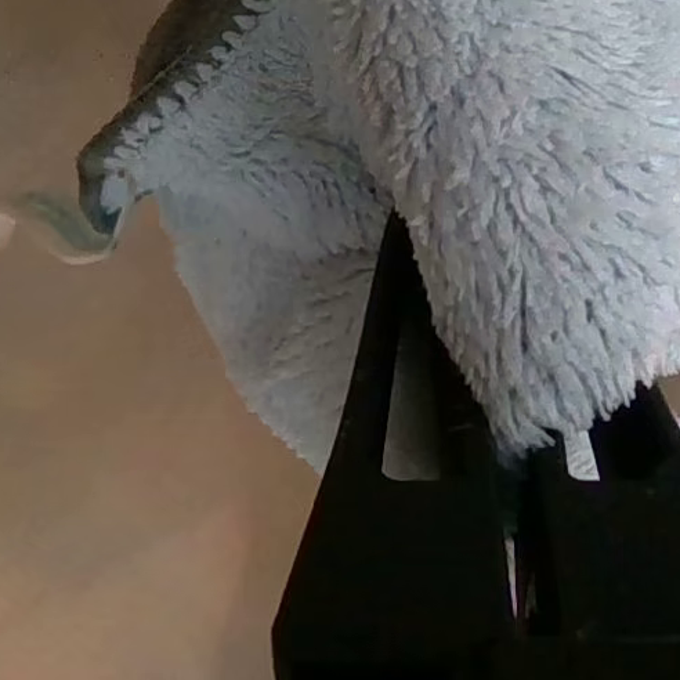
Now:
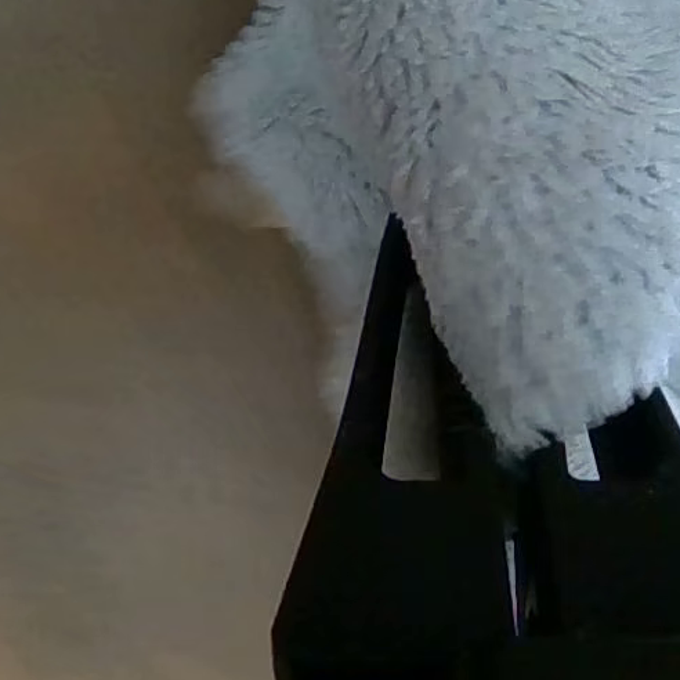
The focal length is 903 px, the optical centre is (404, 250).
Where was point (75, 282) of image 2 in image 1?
out of view
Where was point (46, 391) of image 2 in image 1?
out of view
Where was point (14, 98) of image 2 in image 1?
out of view
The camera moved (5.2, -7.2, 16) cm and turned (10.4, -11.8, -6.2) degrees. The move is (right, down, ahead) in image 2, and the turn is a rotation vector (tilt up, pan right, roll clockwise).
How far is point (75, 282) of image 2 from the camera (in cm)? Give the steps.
Same point in image 1: out of view, so can't triangulate
Estimated depth ≈ 16.1 cm
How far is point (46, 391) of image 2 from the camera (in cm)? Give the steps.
Same point in image 1: out of view, so can't triangulate
Estimated depth ≈ 16.4 cm
